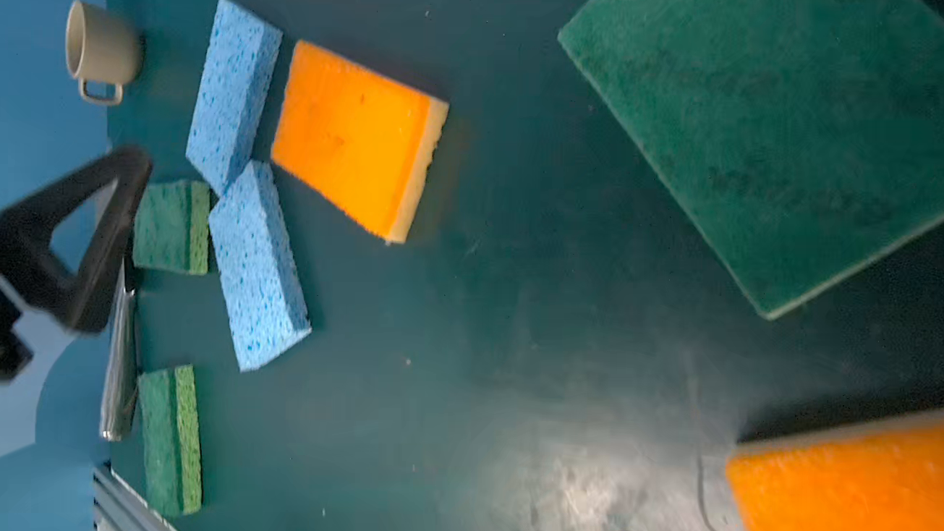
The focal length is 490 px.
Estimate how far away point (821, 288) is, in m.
0.134
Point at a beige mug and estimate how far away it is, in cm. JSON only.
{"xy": [103, 40], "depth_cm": 46.5}
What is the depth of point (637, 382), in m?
0.183
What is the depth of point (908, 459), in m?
0.121
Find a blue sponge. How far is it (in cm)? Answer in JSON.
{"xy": [242, 48], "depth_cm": 34.3}
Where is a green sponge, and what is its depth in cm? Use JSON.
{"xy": [166, 386], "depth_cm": 42.9}
